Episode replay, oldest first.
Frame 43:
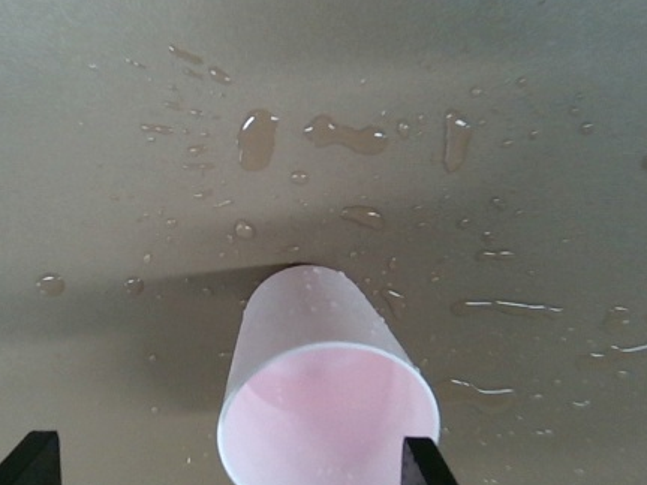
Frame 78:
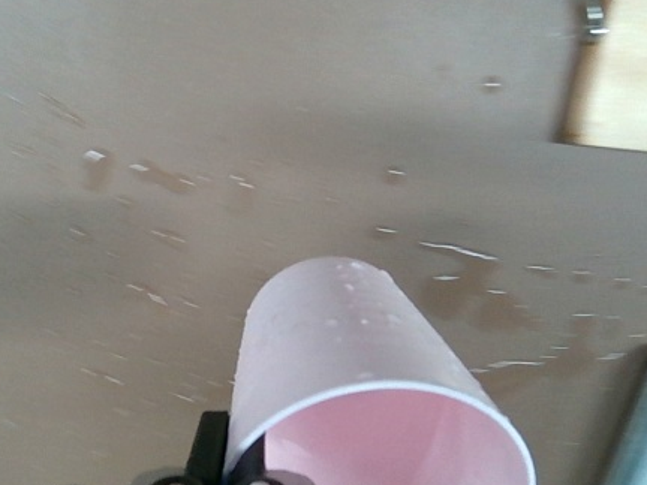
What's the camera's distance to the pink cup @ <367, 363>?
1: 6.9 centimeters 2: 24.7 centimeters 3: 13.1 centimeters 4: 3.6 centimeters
3
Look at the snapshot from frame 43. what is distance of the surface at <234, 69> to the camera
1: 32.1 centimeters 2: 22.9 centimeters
2
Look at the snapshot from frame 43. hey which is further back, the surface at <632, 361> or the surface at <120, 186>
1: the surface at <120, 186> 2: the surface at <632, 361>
2
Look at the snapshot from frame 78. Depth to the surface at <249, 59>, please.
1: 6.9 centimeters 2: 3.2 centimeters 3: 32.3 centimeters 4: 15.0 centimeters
3
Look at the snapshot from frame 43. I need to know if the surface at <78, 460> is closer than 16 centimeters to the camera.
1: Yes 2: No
2
